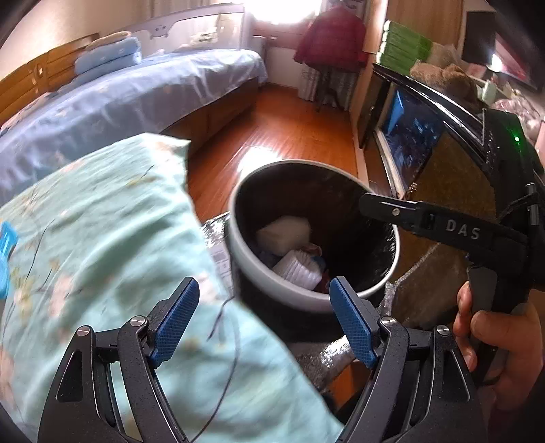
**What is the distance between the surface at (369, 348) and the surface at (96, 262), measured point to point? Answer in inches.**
8 in or so.

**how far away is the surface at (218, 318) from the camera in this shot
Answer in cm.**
Depth: 13 cm.

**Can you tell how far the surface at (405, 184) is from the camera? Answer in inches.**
Approximately 21 in.

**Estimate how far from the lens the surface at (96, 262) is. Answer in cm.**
It's about 13 cm away.

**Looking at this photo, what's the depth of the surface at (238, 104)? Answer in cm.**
I'd estimate 122 cm.

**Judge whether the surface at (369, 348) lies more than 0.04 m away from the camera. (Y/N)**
Y

